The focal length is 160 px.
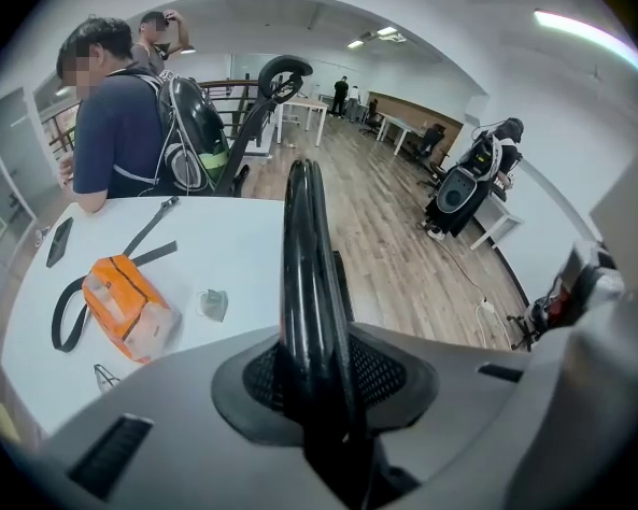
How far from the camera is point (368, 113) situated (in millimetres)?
3715

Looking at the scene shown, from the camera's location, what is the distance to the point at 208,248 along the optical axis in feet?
0.824

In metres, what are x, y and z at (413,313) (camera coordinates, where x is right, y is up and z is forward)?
(0.711, -0.452, 1.093)

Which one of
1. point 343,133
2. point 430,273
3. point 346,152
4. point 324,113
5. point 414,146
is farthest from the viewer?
point 343,133

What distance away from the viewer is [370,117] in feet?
12.288

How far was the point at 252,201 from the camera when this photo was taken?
33.4cm

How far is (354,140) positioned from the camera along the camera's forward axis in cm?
329.5

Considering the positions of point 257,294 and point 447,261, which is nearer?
point 257,294

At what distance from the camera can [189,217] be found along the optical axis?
275 millimetres

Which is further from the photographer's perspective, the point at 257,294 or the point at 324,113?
the point at 324,113

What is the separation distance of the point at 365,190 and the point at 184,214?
202.0 centimetres

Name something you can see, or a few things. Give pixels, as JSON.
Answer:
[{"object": "black tube", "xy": [306, 296]}]

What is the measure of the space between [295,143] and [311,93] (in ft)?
13.358

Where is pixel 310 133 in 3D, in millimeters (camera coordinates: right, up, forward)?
(-193, 2608, 2958)

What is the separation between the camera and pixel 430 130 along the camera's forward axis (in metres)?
2.442

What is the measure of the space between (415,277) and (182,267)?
1531mm

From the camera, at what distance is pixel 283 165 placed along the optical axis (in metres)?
1.922

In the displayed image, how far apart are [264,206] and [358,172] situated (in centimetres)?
231.4
